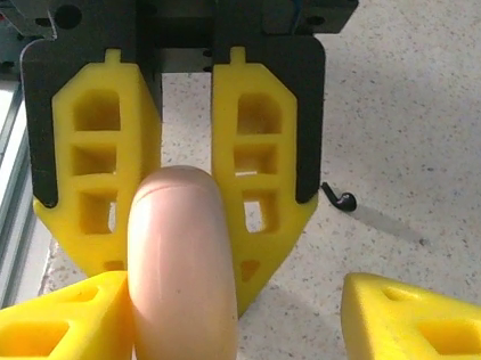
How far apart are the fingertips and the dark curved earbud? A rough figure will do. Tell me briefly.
Distance is 27 cm.

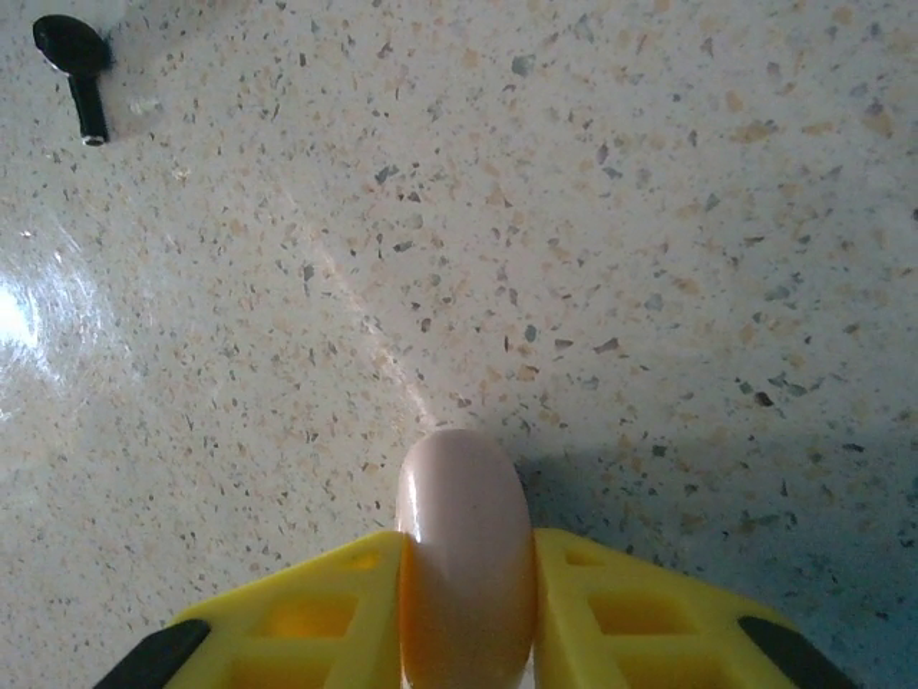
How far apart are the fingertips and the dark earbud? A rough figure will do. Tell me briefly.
Distance is 17 cm.

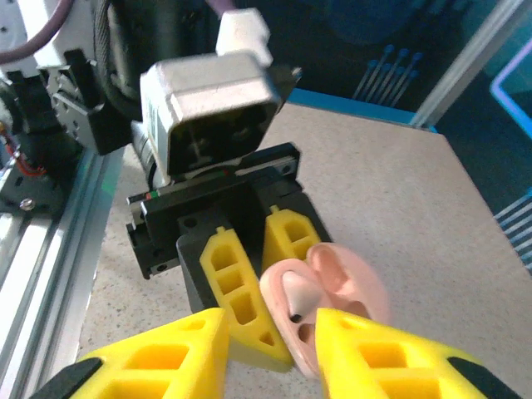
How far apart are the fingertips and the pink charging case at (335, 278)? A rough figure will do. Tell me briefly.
Distance is 5 cm.

